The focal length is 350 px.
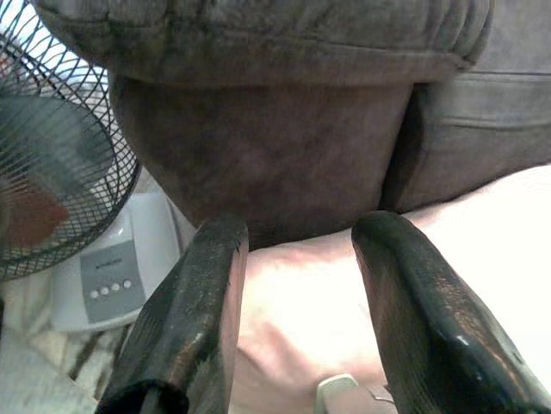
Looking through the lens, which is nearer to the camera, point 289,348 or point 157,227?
point 289,348

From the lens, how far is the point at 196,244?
0.07m

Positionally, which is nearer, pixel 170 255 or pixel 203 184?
pixel 203 184

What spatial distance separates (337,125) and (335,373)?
19.5 cm

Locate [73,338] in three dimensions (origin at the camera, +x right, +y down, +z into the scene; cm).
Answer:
(-33.2, 21.8, 56.6)

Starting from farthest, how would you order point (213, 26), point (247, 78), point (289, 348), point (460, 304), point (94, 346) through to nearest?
point (94, 346), point (289, 348), point (247, 78), point (213, 26), point (460, 304)

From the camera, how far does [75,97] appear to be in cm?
28.8

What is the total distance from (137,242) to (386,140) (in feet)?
1.60

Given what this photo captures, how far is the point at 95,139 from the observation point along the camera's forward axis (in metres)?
0.32

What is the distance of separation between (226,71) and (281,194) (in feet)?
0.61

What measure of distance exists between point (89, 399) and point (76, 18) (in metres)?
0.57

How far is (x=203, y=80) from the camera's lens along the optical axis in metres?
0.17

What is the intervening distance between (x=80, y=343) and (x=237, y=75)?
0.57 m

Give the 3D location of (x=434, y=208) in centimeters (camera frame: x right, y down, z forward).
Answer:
(15.5, 0.4, 34.4)

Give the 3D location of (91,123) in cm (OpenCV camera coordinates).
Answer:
(-16.4, -7.1, 30.8)

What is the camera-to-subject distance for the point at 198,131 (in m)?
0.25

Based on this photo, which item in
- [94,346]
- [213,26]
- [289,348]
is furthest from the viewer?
[94,346]

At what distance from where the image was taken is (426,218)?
327mm

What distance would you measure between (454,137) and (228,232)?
267 millimetres

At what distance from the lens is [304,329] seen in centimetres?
25.6

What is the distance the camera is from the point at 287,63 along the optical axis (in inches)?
6.54

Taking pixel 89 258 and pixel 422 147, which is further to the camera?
pixel 89 258

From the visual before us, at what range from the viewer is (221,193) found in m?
0.32
